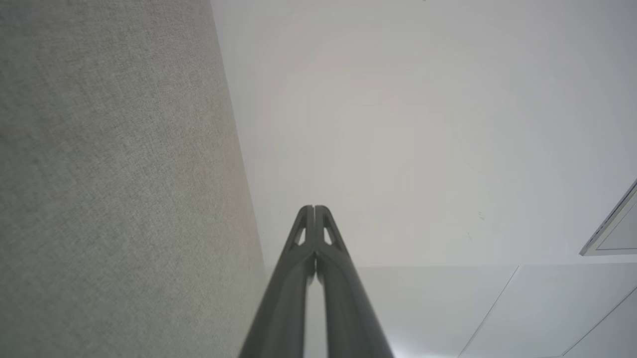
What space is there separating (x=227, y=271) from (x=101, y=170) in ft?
0.675

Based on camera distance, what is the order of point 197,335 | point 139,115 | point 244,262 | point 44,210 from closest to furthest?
point 44,210, point 139,115, point 197,335, point 244,262

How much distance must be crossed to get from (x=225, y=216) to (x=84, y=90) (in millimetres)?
201

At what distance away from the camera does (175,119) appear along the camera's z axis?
213 mm

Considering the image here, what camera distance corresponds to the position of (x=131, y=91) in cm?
16.6

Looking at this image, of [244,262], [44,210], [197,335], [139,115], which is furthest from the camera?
[244,262]

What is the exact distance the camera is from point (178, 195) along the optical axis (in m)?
0.214

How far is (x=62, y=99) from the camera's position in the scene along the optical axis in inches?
4.82

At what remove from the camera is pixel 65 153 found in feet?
0.408

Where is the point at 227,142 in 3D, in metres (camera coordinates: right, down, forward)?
(-0.117, -0.040, 0.319)

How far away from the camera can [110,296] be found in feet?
0.490

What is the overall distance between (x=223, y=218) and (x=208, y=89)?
154 millimetres

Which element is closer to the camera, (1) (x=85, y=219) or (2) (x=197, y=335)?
(1) (x=85, y=219)

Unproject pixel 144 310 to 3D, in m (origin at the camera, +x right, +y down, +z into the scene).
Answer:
(-0.127, 0.101, 0.174)

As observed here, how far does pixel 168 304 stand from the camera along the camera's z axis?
0.200 meters

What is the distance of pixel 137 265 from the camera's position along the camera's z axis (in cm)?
17.0

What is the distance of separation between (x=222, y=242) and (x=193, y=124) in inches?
5.61

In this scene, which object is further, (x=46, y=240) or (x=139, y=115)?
(x=139, y=115)

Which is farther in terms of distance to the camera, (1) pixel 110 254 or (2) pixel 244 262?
(2) pixel 244 262

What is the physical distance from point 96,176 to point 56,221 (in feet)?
0.103

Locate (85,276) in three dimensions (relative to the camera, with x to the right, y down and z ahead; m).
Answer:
(-0.134, 0.060, 0.135)

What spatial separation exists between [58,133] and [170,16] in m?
0.150

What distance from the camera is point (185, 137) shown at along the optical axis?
8.90 inches
